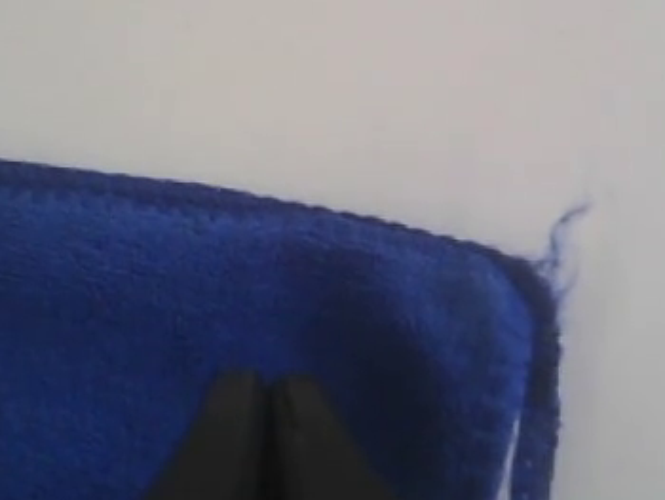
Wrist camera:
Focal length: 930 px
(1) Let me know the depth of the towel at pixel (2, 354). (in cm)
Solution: ~15.7 centimetres
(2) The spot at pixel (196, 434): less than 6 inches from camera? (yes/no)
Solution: yes
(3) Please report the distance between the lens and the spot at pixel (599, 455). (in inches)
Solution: ~6.1 inches
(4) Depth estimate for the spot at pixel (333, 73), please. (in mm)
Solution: ~178 millimetres
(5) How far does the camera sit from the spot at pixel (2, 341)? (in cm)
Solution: ~15.8 centimetres
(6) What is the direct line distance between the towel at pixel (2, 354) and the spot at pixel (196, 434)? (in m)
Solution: ~0.072 metres
